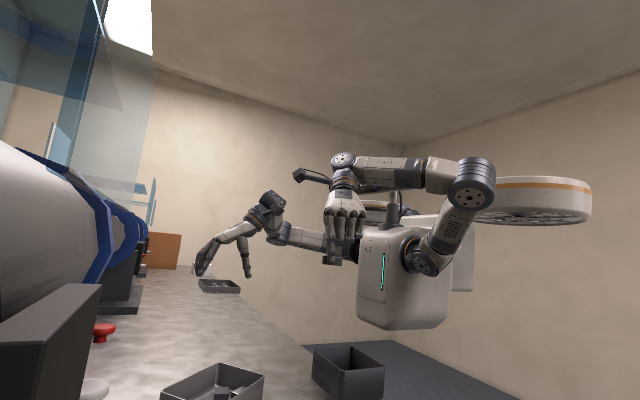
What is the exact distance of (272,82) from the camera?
3382 millimetres

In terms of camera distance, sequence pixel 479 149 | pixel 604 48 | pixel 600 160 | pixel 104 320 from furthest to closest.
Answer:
pixel 479 149
pixel 600 160
pixel 604 48
pixel 104 320

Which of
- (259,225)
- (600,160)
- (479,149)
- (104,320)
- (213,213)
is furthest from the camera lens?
(479,149)

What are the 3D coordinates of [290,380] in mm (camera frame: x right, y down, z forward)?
(-70, 430, 721)

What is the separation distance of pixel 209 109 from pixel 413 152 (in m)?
3.048

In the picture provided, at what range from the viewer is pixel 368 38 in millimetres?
2525

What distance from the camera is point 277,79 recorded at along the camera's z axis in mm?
3309

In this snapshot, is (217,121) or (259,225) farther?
(217,121)

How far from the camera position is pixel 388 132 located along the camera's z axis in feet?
14.540

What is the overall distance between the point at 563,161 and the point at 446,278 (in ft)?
9.580

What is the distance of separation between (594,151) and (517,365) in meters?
2.159

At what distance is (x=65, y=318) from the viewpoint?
0.187m

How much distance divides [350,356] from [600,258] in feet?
9.573

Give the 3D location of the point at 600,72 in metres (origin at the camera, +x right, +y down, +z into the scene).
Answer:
(2.448, -1.113, 2.644)

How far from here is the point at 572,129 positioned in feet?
9.573

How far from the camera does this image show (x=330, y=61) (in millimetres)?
2891

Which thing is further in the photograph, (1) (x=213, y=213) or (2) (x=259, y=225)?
(1) (x=213, y=213)

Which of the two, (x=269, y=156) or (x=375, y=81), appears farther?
(x=269, y=156)

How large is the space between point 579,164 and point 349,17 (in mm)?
2488

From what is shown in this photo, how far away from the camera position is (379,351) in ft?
12.867

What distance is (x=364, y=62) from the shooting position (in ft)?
9.355

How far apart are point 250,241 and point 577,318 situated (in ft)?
10.817

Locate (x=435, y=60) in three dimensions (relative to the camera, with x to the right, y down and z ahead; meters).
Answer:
(1.035, -1.250, 2.715)
